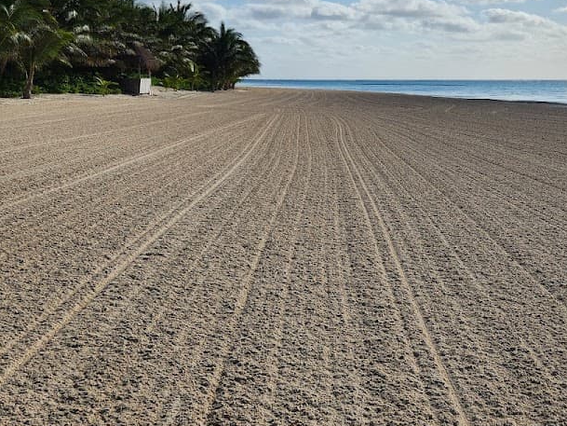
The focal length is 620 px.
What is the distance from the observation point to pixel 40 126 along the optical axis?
17.5 metres

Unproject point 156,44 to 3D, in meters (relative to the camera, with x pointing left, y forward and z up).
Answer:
(9.96, 48.85, 13.44)

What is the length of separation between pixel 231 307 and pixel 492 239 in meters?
3.06

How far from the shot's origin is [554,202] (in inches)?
310

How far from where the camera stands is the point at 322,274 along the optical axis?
5.08 m

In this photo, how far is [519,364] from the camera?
348 centimetres

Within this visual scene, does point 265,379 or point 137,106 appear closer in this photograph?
point 265,379

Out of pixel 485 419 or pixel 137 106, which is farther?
pixel 137 106

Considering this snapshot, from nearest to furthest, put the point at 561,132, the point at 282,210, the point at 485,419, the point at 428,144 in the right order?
1. the point at 485,419
2. the point at 282,210
3. the point at 428,144
4. the point at 561,132

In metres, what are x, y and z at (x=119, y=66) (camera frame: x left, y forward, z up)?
(11.51, 43.95, 10.43)

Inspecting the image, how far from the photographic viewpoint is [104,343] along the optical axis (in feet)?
12.4

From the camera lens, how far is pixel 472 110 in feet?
106

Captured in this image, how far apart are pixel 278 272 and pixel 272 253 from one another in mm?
569

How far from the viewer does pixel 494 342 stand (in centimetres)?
376

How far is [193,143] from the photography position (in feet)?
47.4

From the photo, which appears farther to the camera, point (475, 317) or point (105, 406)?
point (475, 317)

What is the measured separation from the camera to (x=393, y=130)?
63.9 ft

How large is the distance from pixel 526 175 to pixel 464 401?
7.88m

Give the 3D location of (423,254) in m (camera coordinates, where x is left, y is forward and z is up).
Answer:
(-1.28, 5.62, -0.37)

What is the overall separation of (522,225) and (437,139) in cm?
1022

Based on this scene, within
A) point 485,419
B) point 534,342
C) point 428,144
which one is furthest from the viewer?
point 428,144

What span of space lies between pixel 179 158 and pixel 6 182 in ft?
11.8

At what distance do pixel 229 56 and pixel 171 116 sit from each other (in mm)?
40799
